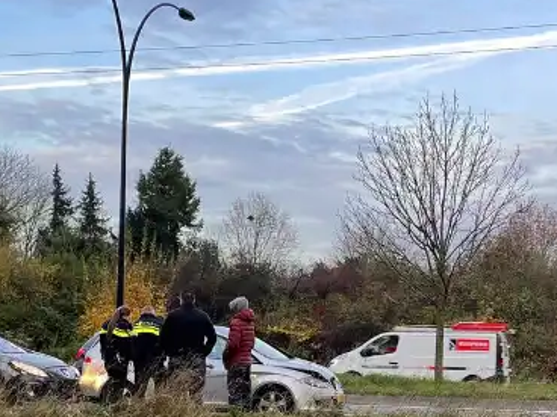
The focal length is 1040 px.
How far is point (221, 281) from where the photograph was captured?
115ft

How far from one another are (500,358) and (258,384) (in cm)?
1384

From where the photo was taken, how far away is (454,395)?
757 inches

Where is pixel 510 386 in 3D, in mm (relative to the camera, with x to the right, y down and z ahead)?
(5130, 3925, 22484)

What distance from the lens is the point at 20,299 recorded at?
105ft

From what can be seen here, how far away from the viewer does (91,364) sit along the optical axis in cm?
1521

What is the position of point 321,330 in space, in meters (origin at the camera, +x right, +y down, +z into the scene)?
(1.39, 3.87, 32.74)

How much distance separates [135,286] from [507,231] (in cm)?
1116

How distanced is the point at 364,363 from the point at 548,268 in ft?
21.6

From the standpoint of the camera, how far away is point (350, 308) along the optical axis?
32.7m

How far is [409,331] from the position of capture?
28.8 metres

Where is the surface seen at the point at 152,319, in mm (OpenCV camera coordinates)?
(-1585, 1424, 13324)

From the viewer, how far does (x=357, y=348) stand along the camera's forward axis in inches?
1198

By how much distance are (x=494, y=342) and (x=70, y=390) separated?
50.7 feet

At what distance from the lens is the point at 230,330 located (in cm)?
1306

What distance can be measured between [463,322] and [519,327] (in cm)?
219

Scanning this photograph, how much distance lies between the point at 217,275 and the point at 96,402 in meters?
24.2

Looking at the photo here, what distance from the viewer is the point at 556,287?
30283 millimetres
